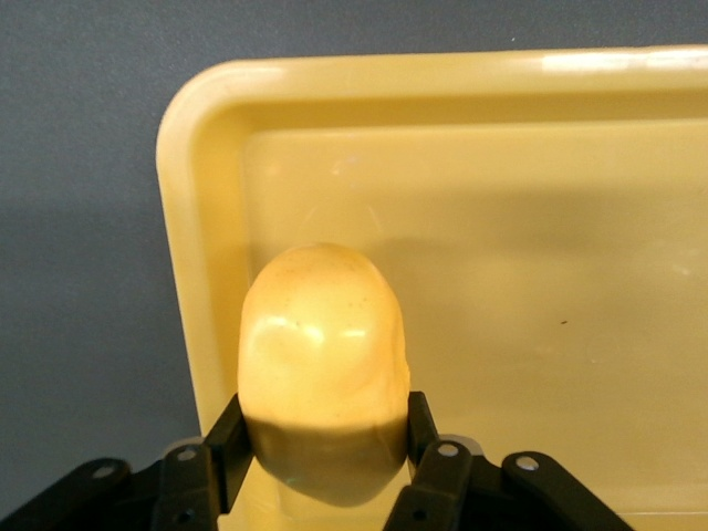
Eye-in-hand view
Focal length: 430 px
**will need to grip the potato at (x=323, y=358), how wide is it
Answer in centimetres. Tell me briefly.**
5.8 cm wide.

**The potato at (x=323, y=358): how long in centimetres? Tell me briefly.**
8.7 cm or so.

